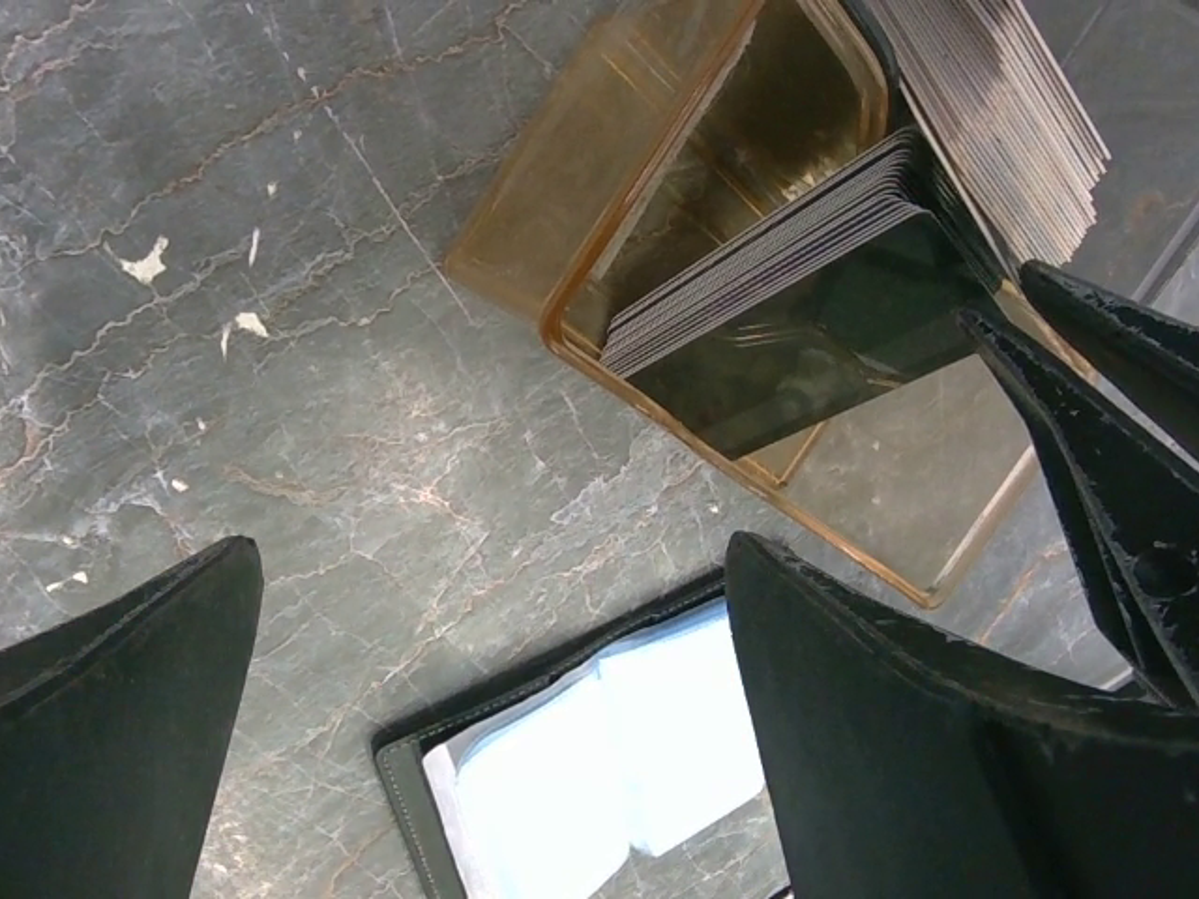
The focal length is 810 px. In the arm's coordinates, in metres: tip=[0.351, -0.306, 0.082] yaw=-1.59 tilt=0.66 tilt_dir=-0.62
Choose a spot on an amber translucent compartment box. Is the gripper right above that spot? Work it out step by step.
Amber translucent compartment box: pixel (887, 478)
Where the gripper would land: (380, 439)
Error right in the image ~ 0.194 m
Error up in the image ~ -0.044 m
Image right, in the arm's axes = (cos(yaw), sin(yaw)) = (cos(-1.59), sin(-1.59)) = (-0.019, -1.000)
Image up, in the arm's axes = (-sin(yaw), cos(yaw)) = (1.000, -0.019)
Move = error right * image right + error up * image up = 0.194 * (-0.019, -1.000) + (-0.044) * (1.000, -0.019) = (-0.048, -0.193) m
New position = tip + move = (0.351, -0.306) + (-0.048, -0.193) = (0.303, -0.499) m
Distance to move = sqrt((-0.048)**2 + (-0.193)**2) = 0.199 m
Lined up (within 0.02 m)? 0.199 >= 0.02, so no
